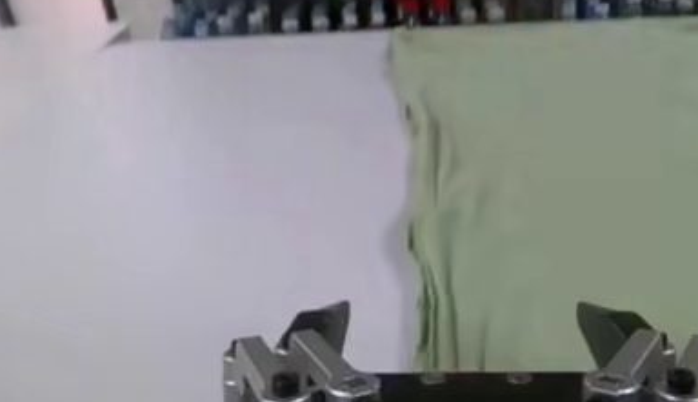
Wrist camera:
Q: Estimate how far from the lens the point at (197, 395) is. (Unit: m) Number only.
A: 0.261
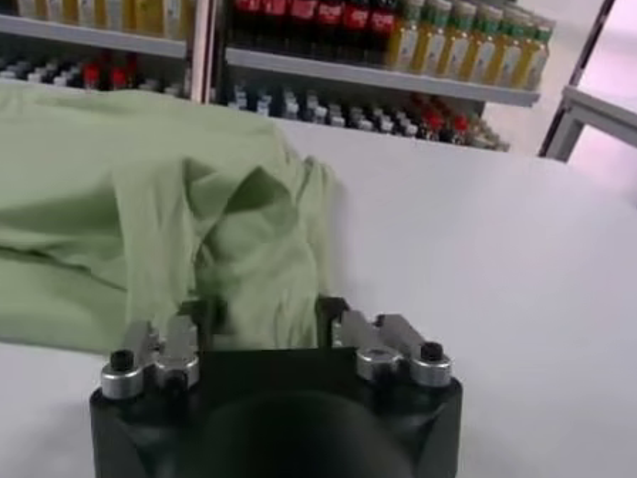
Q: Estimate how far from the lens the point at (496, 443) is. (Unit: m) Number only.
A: 0.194
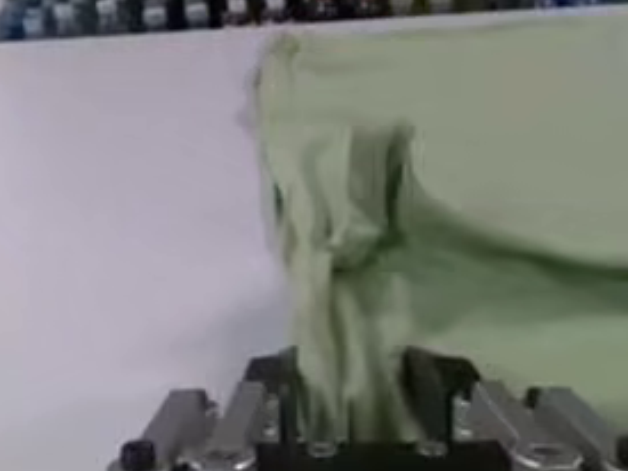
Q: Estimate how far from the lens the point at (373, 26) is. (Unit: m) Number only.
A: 0.500
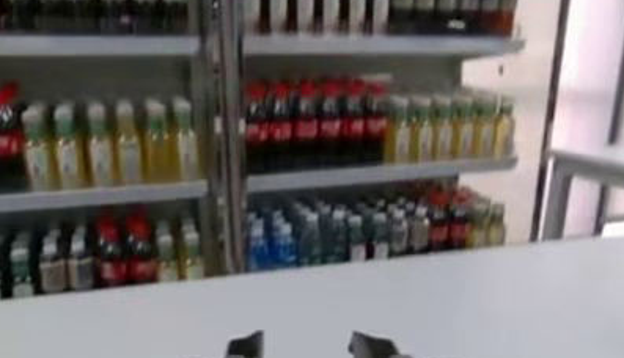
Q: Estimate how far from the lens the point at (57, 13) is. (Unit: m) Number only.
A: 1.215
